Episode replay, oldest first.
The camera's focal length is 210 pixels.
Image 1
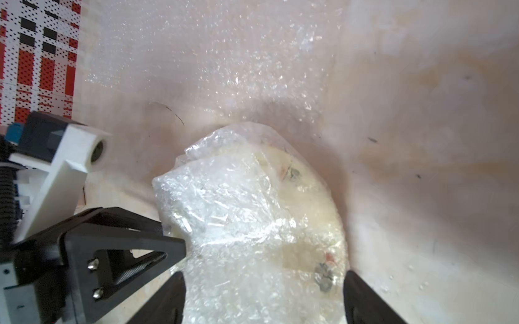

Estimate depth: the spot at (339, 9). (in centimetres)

16.3 cm

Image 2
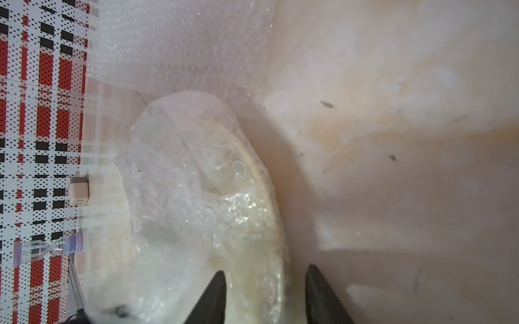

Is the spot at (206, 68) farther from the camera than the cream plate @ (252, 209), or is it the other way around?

the spot at (206, 68)

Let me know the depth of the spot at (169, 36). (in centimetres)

19.7 cm

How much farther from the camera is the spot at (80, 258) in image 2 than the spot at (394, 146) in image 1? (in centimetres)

33.2 cm

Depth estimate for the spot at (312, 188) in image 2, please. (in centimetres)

9.7 cm

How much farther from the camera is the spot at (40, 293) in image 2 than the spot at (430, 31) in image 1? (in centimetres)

41.9 cm

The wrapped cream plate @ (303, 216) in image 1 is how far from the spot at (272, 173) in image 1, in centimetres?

3.6 cm

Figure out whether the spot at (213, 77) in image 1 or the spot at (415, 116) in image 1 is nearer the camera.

the spot at (415, 116) in image 1

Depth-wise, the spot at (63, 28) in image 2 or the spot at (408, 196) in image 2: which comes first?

the spot at (408, 196) in image 2

